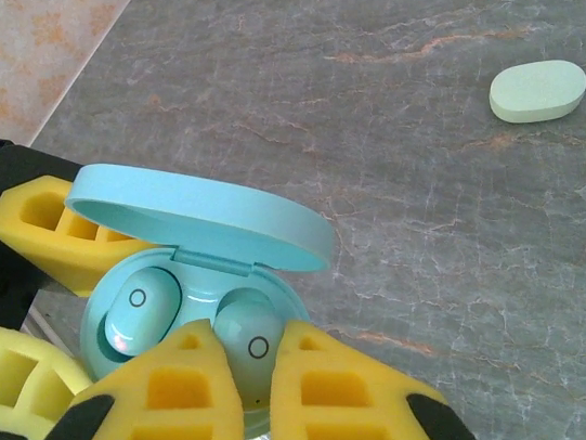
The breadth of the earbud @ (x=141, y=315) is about 15 millimetres.
